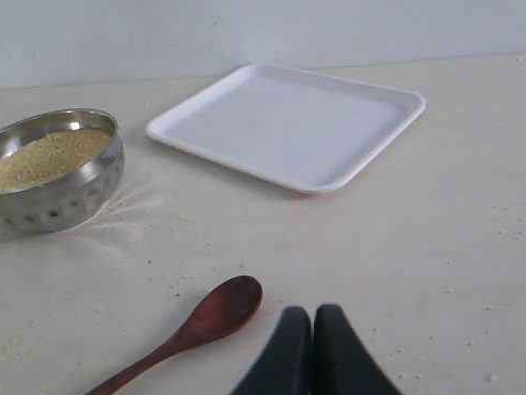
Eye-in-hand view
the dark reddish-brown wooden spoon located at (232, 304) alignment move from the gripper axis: left by 5.3 centimeters, then down by 12.1 centimeters
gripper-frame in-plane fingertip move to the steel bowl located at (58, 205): left by 19.8 centimeters, then down by 7.9 centimeters
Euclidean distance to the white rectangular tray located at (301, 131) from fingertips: 44.3 centimeters
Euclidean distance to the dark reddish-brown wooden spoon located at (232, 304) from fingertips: 25.3 centimeters
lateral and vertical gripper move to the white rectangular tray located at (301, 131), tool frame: left by 0.8 centimeters, then down by 5.2 centimeters
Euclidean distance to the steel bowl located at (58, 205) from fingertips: 36.6 centimeters
